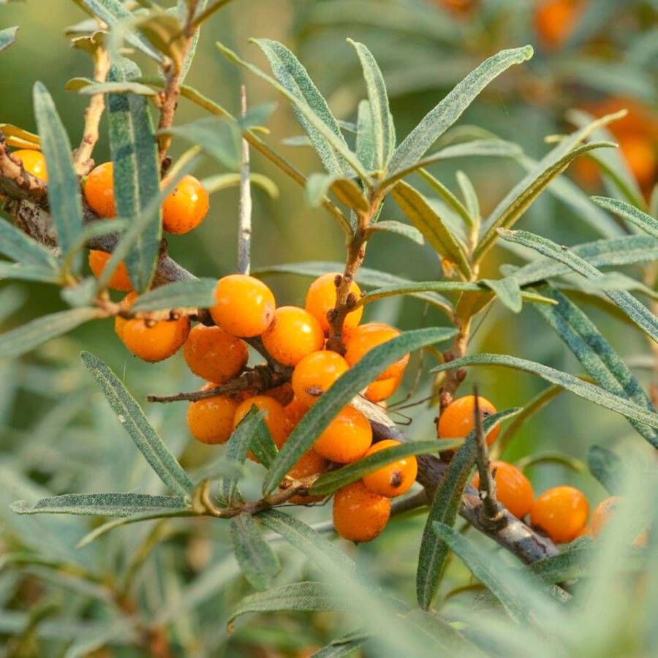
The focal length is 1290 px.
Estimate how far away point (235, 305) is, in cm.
15.4
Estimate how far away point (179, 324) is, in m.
0.161
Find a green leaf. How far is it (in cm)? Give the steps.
Pixel: (134, 170)
Opposite edges: (123, 58), (147, 286)
Size in pixels = sqrt((147 - 123)**2 + (286 - 58)**2) = 229 px
True size ~ 2.6 cm
Distance from the camera = focal length * true size / size in pixels = 1290 * 2.6 / 229 = 14.6 cm
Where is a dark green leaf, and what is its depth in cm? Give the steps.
Pixel: (346, 396)
Opposite edges: (262, 484), (439, 327)
Size in pixels = sqrt((439 - 262)**2 + (484 - 327)**2) = 237 px
True size ~ 2.7 cm
Distance from the camera = focal length * true size / size in pixels = 1290 * 2.7 / 237 = 14.7 cm
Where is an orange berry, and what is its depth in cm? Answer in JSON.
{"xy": [151, 335], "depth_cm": 15.8}
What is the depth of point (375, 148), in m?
0.160
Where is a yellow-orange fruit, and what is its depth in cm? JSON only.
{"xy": [215, 354], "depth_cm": 16.3}
